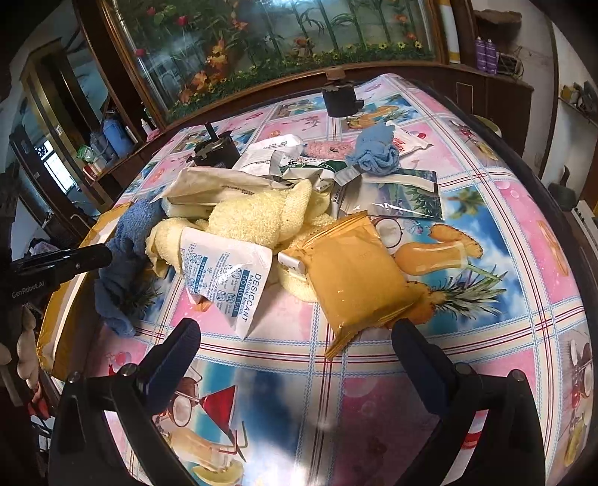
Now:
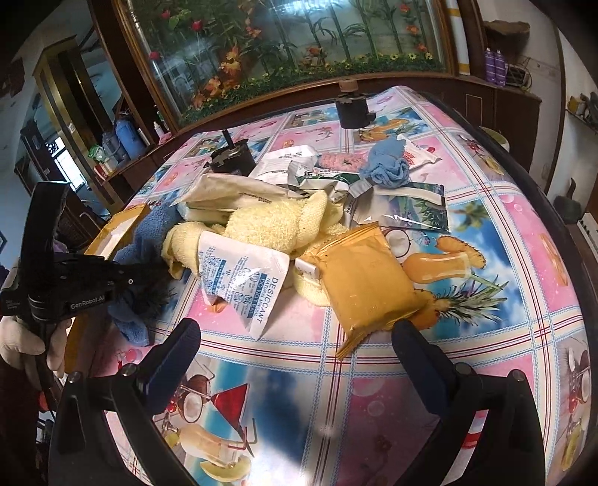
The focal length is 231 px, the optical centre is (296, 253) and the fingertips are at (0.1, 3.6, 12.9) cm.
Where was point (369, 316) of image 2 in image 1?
[359, 312]
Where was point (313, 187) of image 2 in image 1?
[297, 177]
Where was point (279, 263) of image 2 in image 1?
[262, 257]
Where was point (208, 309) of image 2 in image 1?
[194, 308]
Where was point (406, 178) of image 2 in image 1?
[396, 165]
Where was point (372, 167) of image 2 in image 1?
[359, 154]
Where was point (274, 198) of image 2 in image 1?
[258, 190]
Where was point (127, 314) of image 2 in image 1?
[117, 315]
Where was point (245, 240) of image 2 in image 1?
[227, 235]
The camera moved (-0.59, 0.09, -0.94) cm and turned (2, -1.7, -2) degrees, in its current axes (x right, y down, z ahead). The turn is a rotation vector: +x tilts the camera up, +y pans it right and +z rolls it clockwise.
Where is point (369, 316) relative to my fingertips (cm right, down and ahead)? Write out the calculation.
Match in image 1: (359, 312)
Lens distortion: small
With the camera's turn undone = (359, 312) rotated by (-2, 1.7, 2) degrees = (365, 324)
Disparity in y = 324 - 316 = 8 px, too small to triangulate
Depth: about 11.7 cm
Right of the camera: about 4.0 cm
Down from the camera: about 3.4 cm
From the fingertips = (right, down, depth) - fingertips = (4.0, 3.4, 11.7) - (0.1, 3.6, 12.9) = (3.9, -0.2, -1.2) cm
Between the fingers? maybe
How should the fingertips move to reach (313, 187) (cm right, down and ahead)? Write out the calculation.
Match in image 1: (297, 177)
Lens distortion: small
With the camera's turn undone = (297, 177) rotated by (-2, 1.7, 2) degrees = (306, 186)
Disparity in x = 306 - 313 = -7 px, too small to triangulate
Depth: about 18.1 cm
Right of the camera = (x - centre x) * depth / focal length = (313 - 296) * 18.1 / 231 = 1.3 cm
Down from the camera = (y - centre y) * depth / focal length = (187 - 253) * 18.1 / 231 = -5.2 cm
From the fingertips = (right, down, depth) - fingertips = (1.3, -5.2, 18.1) - (0.1, 3.6, 12.9) = (1.2, -8.8, 5.2) cm
Between the fingers? no
